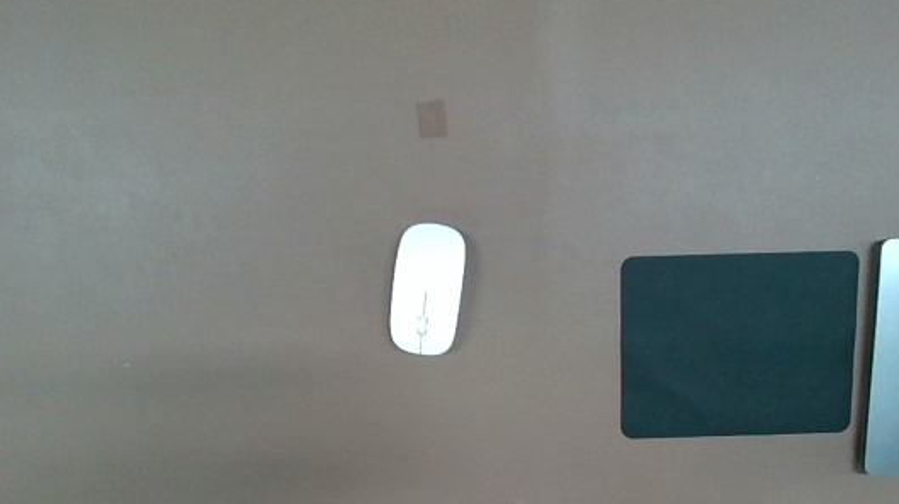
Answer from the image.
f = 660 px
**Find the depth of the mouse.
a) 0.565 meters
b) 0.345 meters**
a

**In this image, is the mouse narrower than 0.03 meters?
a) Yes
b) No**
b

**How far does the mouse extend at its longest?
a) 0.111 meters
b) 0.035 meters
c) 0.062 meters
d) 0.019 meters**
a

